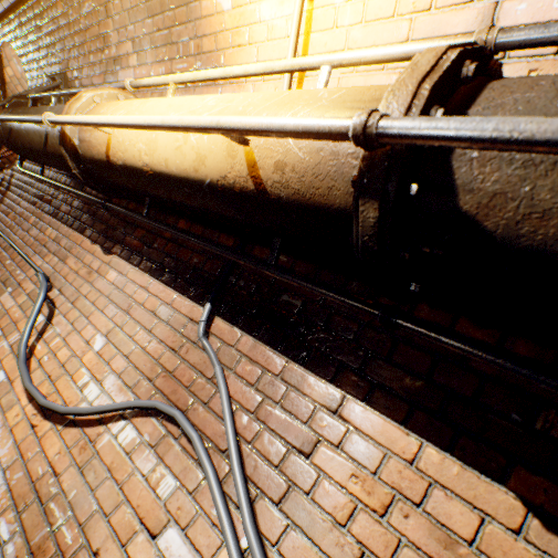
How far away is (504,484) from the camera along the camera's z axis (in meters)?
0.93

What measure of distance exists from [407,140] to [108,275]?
253 centimetres

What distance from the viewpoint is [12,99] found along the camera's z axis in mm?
4058

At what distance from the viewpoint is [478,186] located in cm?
63

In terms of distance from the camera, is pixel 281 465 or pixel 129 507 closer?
pixel 281 465

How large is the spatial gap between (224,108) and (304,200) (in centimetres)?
50

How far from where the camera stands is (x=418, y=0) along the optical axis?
141 cm

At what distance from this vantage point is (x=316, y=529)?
3.55 feet

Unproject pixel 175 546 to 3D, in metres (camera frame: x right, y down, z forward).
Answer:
(-0.37, 0.95, 1.21)

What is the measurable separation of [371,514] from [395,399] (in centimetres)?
37

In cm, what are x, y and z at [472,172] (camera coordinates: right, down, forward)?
(35, -19, 64)

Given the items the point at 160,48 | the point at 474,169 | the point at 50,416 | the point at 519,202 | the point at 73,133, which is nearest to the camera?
the point at 519,202

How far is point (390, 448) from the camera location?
44.3 inches

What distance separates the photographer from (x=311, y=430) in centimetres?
129

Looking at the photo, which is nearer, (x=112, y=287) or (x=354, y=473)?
(x=354, y=473)

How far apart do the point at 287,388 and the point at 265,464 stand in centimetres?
30

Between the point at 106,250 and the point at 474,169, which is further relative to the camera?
the point at 106,250

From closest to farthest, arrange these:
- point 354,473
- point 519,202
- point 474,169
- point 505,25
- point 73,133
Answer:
point 519,202 → point 474,169 → point 354,473 → point 505,25 → point 73,133

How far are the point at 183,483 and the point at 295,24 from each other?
206 cm

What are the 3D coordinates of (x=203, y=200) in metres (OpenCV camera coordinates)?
(-0.27, -0.28, 1.36)

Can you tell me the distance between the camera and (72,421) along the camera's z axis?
1821 millimetres

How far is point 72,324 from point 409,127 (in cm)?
252

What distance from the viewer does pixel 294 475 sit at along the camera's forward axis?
1.22 metres
